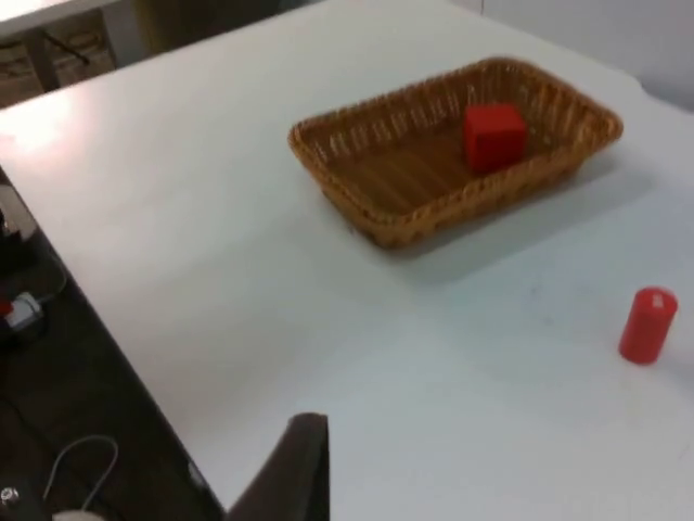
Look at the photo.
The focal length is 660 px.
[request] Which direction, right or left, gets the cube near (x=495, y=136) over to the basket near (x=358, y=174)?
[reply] left
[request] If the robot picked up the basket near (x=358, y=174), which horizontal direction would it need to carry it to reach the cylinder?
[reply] right
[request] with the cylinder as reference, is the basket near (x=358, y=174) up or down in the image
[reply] up
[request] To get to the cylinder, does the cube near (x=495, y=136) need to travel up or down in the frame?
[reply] down
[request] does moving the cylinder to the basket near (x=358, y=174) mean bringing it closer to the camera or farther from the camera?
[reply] farther
